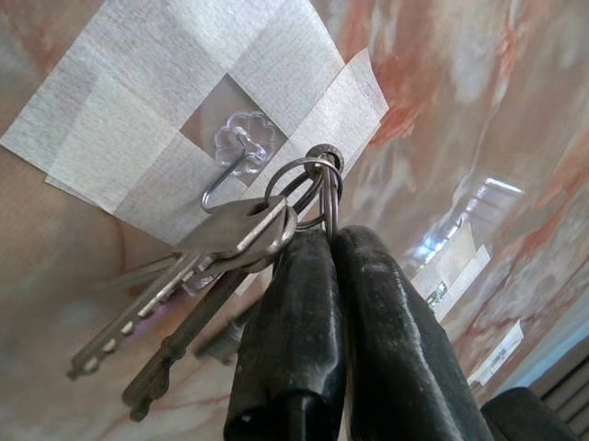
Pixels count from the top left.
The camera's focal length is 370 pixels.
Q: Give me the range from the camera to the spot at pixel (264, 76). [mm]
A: 117 mm, roughly.
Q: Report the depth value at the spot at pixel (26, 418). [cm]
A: I'd estimate 12.7 cm.
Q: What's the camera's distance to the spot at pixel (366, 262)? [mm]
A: It's roughly 76 mm from the lens.
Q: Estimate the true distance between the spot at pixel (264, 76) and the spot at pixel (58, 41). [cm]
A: Approximately 5.5 cm.
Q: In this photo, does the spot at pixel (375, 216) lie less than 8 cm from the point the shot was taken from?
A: No
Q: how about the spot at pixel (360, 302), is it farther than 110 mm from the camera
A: No
